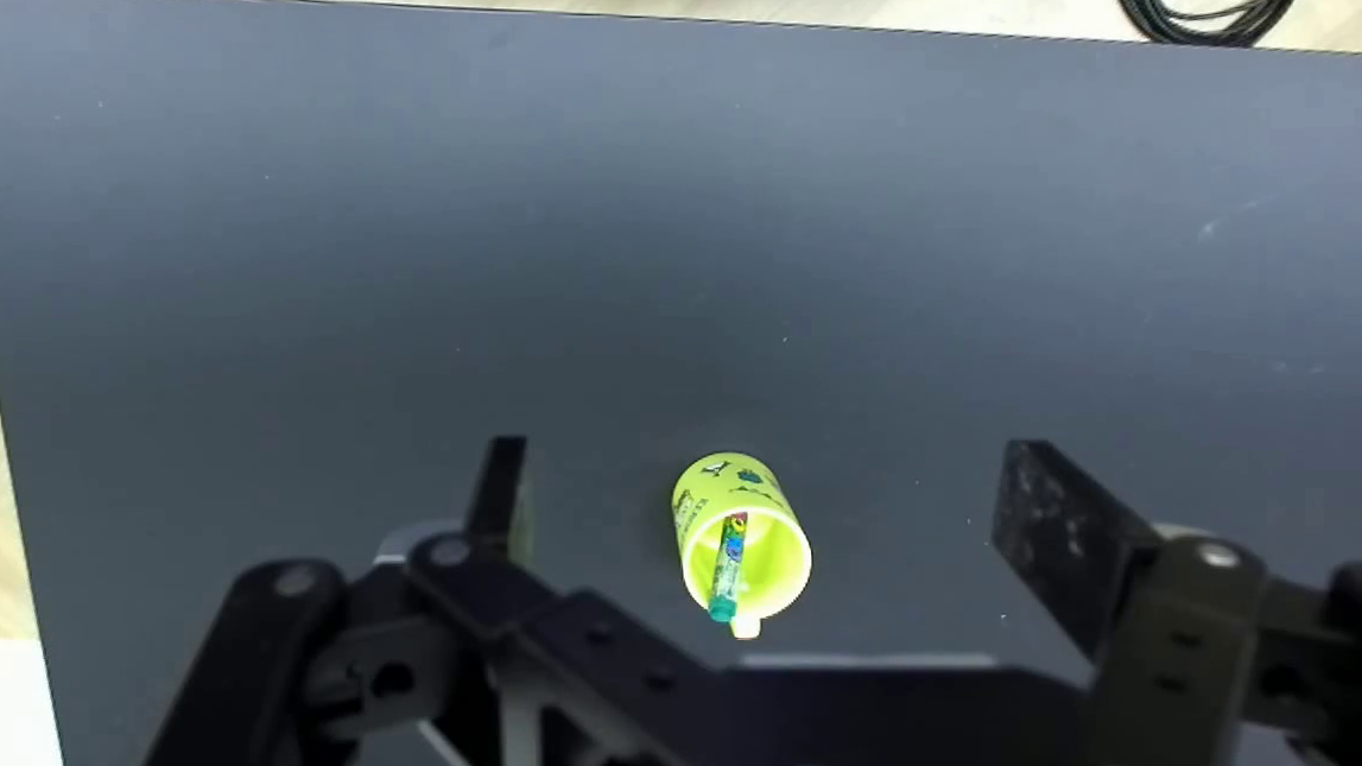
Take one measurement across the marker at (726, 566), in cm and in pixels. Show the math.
Physical size ≈ 7.4 cm
Edge pixels: (720, 621), (733, 515)
Apparent size = √((733 - 720)² + (621 - 515)²) = 107 px
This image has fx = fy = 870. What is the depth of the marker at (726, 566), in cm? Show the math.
Depth = focal length × physical size / apparent size = 870 × 7.4 / 107 = 60.2 cm
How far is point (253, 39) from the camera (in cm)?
56.9
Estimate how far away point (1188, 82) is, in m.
0.594
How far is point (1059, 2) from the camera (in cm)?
128.2
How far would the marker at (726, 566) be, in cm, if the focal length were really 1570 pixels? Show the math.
Depth = focal length × physical size / apparent size = 1570 × 7.4 / 107 = 108.6 cm
